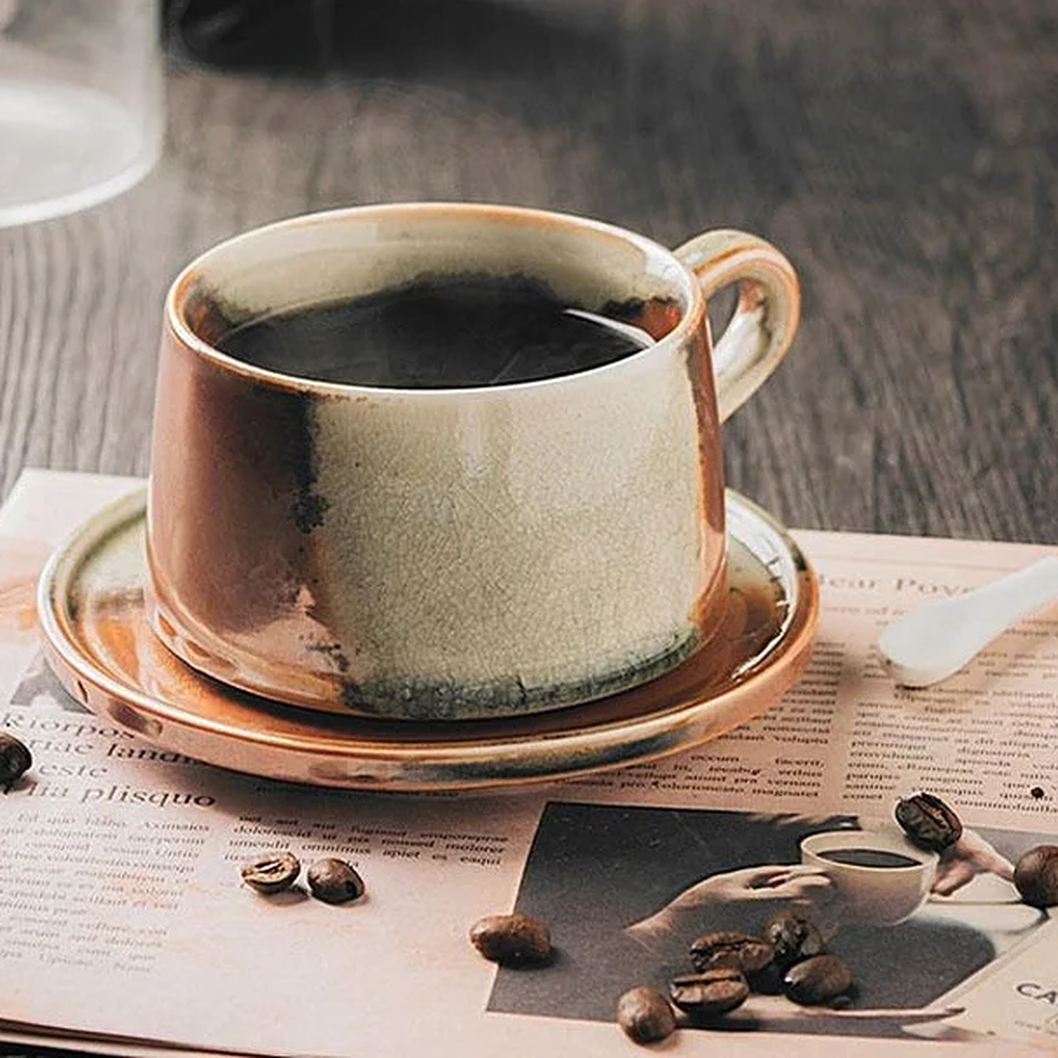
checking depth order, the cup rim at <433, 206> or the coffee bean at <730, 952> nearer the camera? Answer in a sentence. For the cup rim at <433, 206> versus the coffee bean at <730, 952>, closer to the camera is the coffee bean.
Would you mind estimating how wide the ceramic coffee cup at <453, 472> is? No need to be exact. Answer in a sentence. The true width of the ceramic coffee cup at <453, 472> is 12 centimeters.
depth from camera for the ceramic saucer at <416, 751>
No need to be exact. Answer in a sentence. The scene depth at the ceramic saucer at <416, 751> is 64 centimeters.
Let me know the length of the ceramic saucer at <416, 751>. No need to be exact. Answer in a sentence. The longest side of the ceramic saucer at <416, 751> is approximately 14 centimeters.
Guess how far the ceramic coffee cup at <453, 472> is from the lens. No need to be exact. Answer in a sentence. From the look of it, the ceramic coffee cup at <453, 472> is 64 centimeters from the camera.
